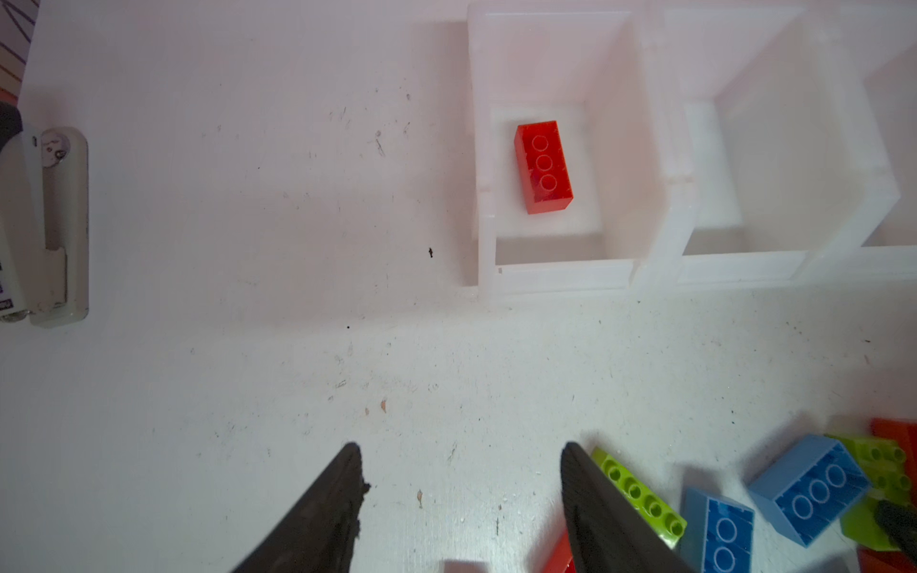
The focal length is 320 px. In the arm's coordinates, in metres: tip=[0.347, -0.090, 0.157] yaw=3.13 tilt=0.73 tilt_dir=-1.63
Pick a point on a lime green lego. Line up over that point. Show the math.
Lime green lego: at (660, 516)
Where the gripper would land: (450, 410)
Offset right in the image ~ 0.135 m
Offset up in the image ~ -0.059 m
Image right, in the arm's axes = (cos(yaw), sin(yaw)) = (cos(3.13), sin(3.13)) = (-1.000, 0.012)
Image up, in the arm's axes = (-sin(yaw), cos(yaw)) = (-0.012, -1.000)
Move = offset right * image right + offset up * image up = 0.135 * (-1.000, 0.012) + (-0.059) * (-0.012, -1.000) = (-0.134, 0.061) m
New position = tip + move = (0.347, -0.090) + (-0.134, 0.061) = (0.213, -0.029) m
Length of the move = sqrt((-0.134)**2 + 0.061**2) = 0.147 m
Lined up before moving (within 0.02 m)? 0.147 >= 0.02, so no
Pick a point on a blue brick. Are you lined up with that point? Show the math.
Blue brick: at (813, 482)
Where the gripper would land: (450, 410)
Offset right in the image ~ 0.243 m
Offset up in the image ~ -0.044 m
Image right, in the arm's axes = (cos(yaw), sin(yaw)) = (cos(3.13), sin(3.13)) = (-1.000, 0.012)
Image up, in the arm's axes = (-sin(yaw), cos(yaw)) = (-0.012, -1.000)
Move = offset right * image right + offset up * image up = 0.243 * (-1.000, 0.012) + (-0.044) * (-0.012, -1.000) = (-0.242, 0.047) m
New position = tip + move = (0.347, -0.090) + (-0.242, 0.047) = (0.105, -0.043) m
Length of the move = sqrt((-0.242)**2 + 0.047**2) = 0.247 m
Lined up (within 0.02 m)? 0.247 >= 0.02, so no
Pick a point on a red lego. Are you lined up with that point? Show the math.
Red lego: at (539, 152)
Where the gripper would land: (450, 410)
Offset right in the image ~ 0.071 m
Offset up in the image ~ 0.182 m
Image right, in the arm's axes = (cos(yaw), sin(yaw)) = (cos(3.13), sin(3.13)) = (-1.000, 0.012)
Image up, in the arm's axes = (-sin(yaw), cos(yaw)) = (-0.012, -1.000)
Move = offset right * image right + offset up * image up = 0.071 * (-1.000, 0.012) + 0.182 * (-0.012, -1.000) = (-0.073, -0.181) m
New position = tip + move = (0.347, -0.090) + (-0.073, -0.181) = (0.274, -0.271) m
Length of the move = sqrt((-0.073)**2 + (-0.181)**2) = 0.195 m
Lined up (within 0.02 m)? 0.195 >= 0.02, so no
